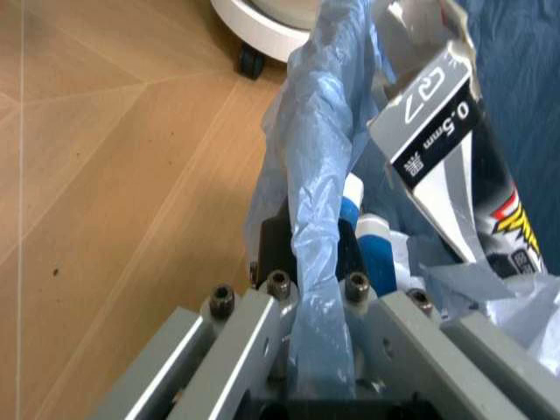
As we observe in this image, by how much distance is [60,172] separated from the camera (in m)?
0.444

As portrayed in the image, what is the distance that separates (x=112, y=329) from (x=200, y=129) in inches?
11.30

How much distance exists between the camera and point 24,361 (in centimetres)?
34.8

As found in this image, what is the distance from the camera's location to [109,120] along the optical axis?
496 millimetres

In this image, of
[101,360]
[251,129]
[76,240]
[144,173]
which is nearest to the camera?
[101,360]

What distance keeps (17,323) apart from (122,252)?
5.32 inches

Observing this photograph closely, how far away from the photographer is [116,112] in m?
0.504

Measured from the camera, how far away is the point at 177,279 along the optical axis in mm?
416

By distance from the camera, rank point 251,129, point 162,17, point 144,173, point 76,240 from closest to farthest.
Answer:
point 76,240
point 144,173
point 251,129
point 162,17

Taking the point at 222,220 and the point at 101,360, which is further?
the point at 222,220

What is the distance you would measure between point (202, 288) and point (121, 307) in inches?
4.37

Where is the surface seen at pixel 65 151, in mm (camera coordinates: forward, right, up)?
(458, -349, 72)

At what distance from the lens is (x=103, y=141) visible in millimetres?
478

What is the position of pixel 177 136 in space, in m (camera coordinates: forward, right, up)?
(0.508, -0.182, 0.099)

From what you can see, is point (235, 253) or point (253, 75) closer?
point (235, 253)

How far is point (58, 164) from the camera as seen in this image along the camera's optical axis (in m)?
0.448

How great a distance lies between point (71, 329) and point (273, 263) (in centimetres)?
39.2

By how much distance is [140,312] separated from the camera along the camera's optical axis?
39.1 centimetres

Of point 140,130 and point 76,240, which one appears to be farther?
point 140,130

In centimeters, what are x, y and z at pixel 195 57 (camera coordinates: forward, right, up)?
(58.9, -17.2, 24.0)

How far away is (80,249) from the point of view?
1.334ft

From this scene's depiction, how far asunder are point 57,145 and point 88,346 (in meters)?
0.259

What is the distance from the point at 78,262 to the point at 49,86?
0.898ft
